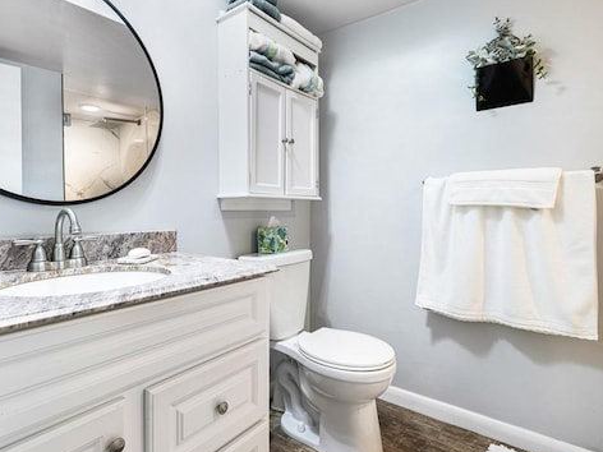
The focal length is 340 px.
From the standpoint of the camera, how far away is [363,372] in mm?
1337

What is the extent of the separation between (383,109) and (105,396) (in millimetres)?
1854

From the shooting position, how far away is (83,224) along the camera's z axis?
1.12 metres

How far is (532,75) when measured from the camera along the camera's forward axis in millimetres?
1601

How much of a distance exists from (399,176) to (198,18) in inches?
49.8

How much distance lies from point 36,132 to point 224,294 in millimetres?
789

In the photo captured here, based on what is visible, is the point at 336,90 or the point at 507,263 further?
the point at 336,90

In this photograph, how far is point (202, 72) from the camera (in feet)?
4.98

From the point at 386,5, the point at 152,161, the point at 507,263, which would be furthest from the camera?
the point at 386,5

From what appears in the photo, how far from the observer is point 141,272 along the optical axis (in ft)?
3.52

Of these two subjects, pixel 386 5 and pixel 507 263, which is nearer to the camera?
pixel 507 263

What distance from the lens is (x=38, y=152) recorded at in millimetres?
1001

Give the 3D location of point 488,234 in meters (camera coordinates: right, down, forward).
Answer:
(0.84, 0.04, 1.65)

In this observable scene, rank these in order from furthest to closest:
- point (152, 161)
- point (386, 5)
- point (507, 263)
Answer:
1. point (386, 5)
2. point (507, 263)
3. point (152, 161)

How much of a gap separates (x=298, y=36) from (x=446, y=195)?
3.56 ft

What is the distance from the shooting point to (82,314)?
0.62 meters

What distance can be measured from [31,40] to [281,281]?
1.31 meters

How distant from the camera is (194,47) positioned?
1487 mm

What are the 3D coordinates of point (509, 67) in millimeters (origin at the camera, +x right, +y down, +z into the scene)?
(888, -692, 1595)

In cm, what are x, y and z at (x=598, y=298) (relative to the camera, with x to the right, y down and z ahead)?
(118, 29, 152)

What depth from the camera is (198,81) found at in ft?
4.93

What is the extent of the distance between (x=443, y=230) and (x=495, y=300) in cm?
37

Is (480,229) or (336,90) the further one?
(336,90)
